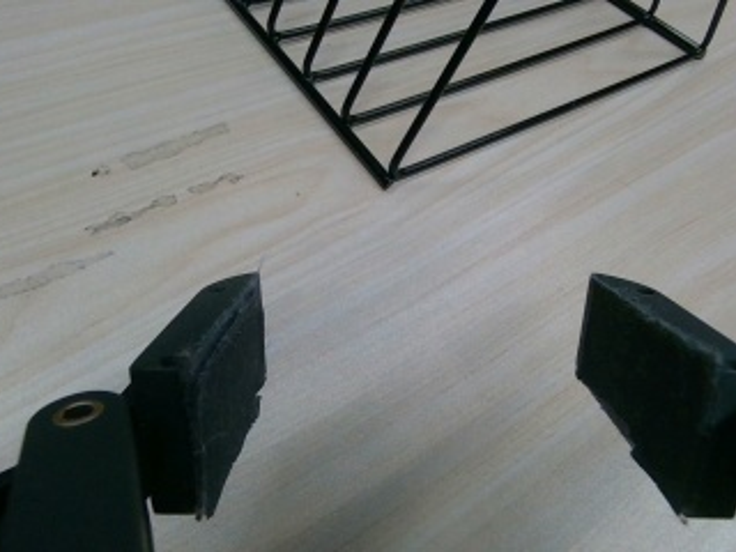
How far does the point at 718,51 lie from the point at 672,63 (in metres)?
0.038

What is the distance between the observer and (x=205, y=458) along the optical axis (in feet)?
0.232

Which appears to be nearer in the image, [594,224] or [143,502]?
[143,502]

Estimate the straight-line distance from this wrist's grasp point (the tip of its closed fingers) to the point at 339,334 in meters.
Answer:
0.041

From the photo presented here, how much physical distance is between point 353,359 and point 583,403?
6.7cm

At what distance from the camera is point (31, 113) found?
18.7 centimetres

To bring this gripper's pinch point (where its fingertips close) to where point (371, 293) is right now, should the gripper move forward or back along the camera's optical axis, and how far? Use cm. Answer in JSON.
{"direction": "forward", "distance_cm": 4.3}

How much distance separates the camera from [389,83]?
0.704ft

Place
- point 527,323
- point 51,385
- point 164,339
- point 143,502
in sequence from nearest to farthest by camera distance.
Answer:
point 143,502
point 164,339
point 51,385
point 527,323

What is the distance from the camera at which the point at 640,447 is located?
0.081 metres

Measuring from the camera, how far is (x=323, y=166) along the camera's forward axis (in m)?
0.184

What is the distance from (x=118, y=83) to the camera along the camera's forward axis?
0.657 feet

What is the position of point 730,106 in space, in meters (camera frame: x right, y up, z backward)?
(0.169, 0.079, -0.226)

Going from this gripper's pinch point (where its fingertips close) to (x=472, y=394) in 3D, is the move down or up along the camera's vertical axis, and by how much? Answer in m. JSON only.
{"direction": "down", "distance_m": 0.026}

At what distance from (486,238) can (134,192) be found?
0.121 m

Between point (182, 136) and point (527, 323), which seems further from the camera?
point (182, 136)

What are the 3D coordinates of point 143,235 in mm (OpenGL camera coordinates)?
(-72, 13, -162)

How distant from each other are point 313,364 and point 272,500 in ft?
0.120

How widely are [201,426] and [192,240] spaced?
104 mm

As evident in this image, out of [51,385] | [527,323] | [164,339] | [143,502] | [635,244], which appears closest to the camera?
[143,502]

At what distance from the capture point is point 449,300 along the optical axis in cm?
15.7

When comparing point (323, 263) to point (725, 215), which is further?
point (725, 215)

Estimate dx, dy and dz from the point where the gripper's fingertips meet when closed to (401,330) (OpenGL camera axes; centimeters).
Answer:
(-0.2, -0.9, -3.7)

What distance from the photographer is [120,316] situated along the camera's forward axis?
146mm

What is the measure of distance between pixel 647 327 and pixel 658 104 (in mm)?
190

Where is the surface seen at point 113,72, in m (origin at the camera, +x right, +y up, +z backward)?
(-0.103, 0.083, -0.204)

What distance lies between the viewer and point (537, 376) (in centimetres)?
14.5
